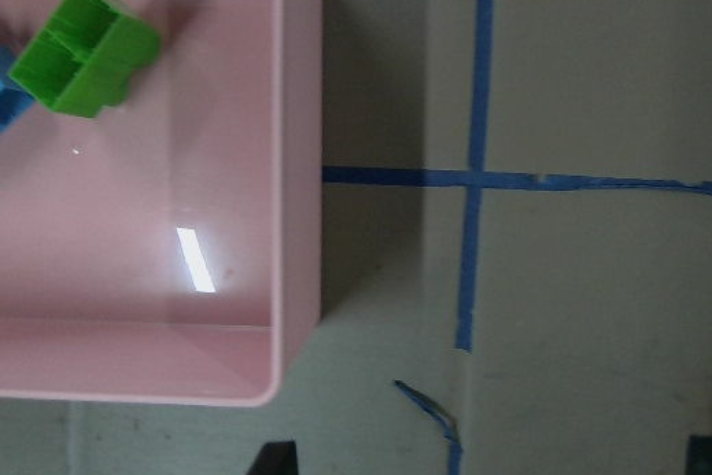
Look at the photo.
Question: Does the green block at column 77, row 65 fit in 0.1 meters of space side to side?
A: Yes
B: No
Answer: A: Yes

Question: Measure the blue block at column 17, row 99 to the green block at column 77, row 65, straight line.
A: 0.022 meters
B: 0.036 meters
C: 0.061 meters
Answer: C: 0.061 meters

